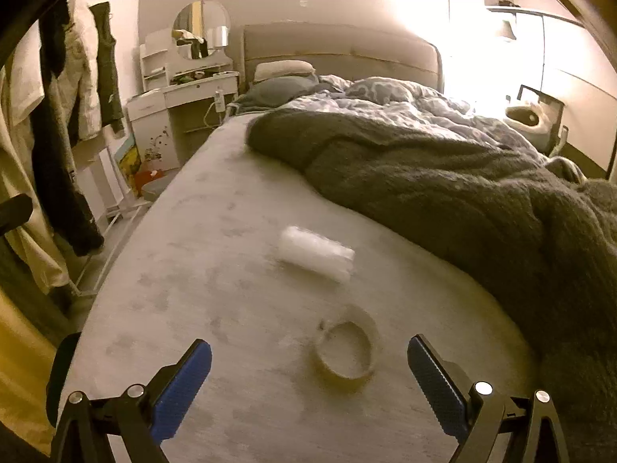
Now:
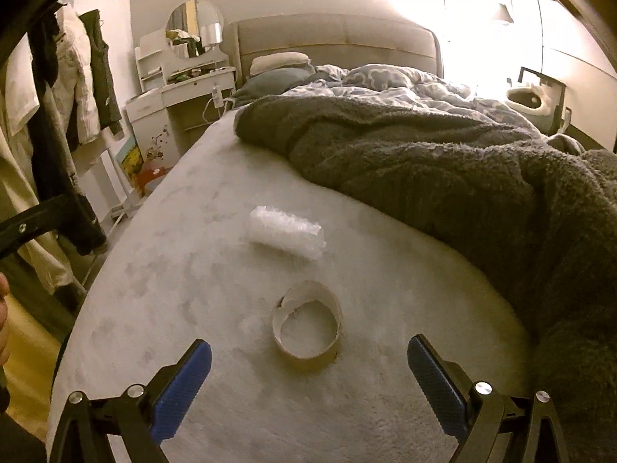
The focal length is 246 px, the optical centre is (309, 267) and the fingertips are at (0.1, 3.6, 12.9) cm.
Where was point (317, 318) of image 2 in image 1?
[351, 339]
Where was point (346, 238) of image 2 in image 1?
[371, 261]
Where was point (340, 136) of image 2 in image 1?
[359, 156]
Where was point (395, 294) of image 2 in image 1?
[420, 316]
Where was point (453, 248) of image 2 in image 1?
[470, 275]
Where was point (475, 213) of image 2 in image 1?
[491, 244]
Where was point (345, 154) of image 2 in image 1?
[367, 176]
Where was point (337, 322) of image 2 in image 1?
[371, 342]
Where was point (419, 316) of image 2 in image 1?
[440, 335]
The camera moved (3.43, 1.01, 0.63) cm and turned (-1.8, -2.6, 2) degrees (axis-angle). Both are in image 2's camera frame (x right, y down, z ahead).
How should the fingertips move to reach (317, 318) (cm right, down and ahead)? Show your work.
In image 1: (351, 339)
Lens distortion: small
With the camera's turn undone = (351, 339) rotated by (1.8, 2.6, -2) degrees = (365, 330)
Parallax in x = 365 - 317 = 48 px
Pixels from centre = 365 - 309 = 56 px
Depth = (focal length * move right - pixels from centre * move ahead) / parallax = (246 * 3.43 - 56 * 0.63) / 48 = (843.78 - 35.28) / 48 = 808.5 / 48 = 16.8 cm
Right of the camera = (x - centre x) * depth / focal length = (317 - 309) * 16.8 / 246 = 0.5 cm
Down from the camera = (y - centre y) * depth / focal length = (318 - 267) * 16.8 / 246 = 3.5 cm
Offset = (right, down, depth) - fingertips = (0.5, 3.5, 16.8) - (0.1, 3.6, 12.9) = (0.4, -0.1, 3.9) cm
Between the fingers? no
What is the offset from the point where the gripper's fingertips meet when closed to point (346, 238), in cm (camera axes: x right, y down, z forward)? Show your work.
In image 1: (371, 261)
Lens distortion: small
With the camera's turn undone = (371, 261) rotated by (1.8, 2.6, -2) degrees = (383, 251)
Parallax in x = 383 - 346 = 37 px
Pixels from centre = 383 - 309 = 74 px
Depth = (focal length * move right - pixels from centre * move ahead) / parallax = (246 * 3.43 - 74 * 0.63) / 37 = (843.78 - 46.62) / 37 = 797.16 / 37 = 21.5 cm
Right of the camera = (x - centre x) * depth / focal length = (346 - 309) * 21.5 / 246 = 3.2 cm
Down from the camera = (y - centre y) * depth / focal length = (238 - 267) * 21.5 / 246 = -2.5 cm
Offset = (right, down, depth) - fingertips = (3.2, -2.5, 21.5) - (0.1, 3.6, 12.9) = (3.1, -6.1, 8.6) cm
Between the fingers? no
